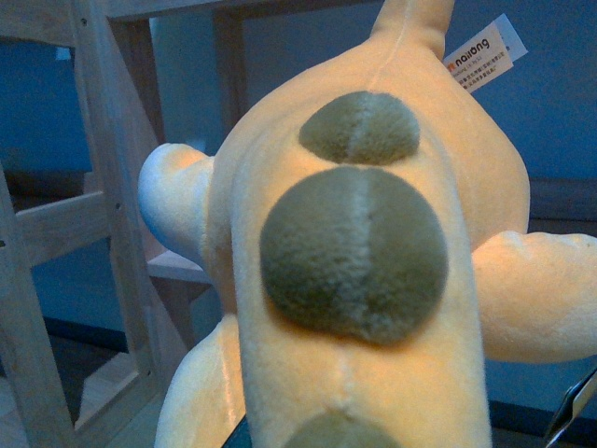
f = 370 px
the surface at (27, 264) distance to camera (m): 0.46
the plush animal seen at (364, 281) z distance from camera (m): 0.06
the surface at (179, 227) vs the surface at (558, 277) closest: surface at (558, 277)
the surface at (431, 56) depth beyond the surface at (494, 258) (m): 0.05
